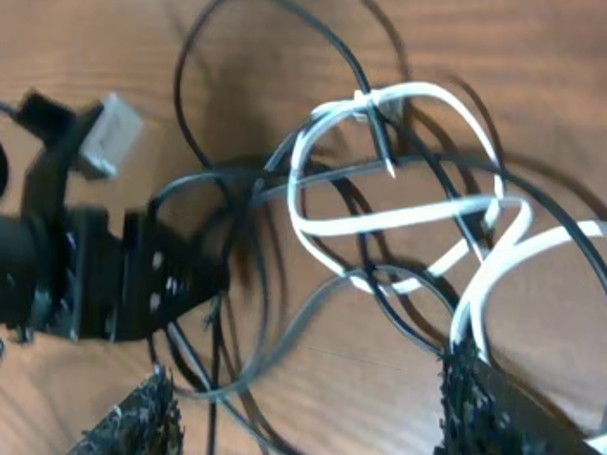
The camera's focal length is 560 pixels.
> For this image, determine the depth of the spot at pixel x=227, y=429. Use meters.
0.330 m
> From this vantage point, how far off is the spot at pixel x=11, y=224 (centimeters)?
26.9 cm
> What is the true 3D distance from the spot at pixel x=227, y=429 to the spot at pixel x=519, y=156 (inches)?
8.7 in
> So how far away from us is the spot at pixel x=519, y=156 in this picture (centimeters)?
25.2 cm
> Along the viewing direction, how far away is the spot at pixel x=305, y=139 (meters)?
0.324 m
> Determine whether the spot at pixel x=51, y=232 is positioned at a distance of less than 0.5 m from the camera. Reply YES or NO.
YES
